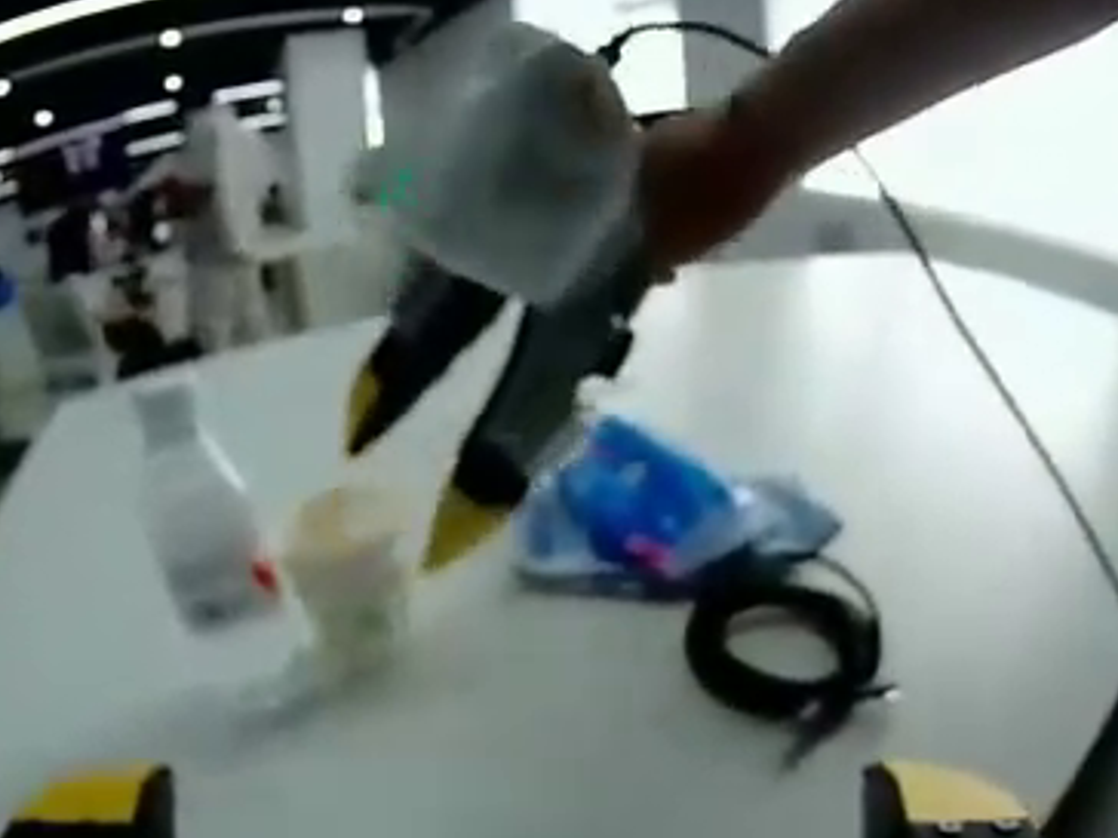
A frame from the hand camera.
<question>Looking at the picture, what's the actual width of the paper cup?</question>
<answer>6.0 cm.</answer>
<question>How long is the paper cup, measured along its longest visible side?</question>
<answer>10.0 cm.</answer>
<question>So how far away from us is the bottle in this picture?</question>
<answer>26.3 cm.</answer>
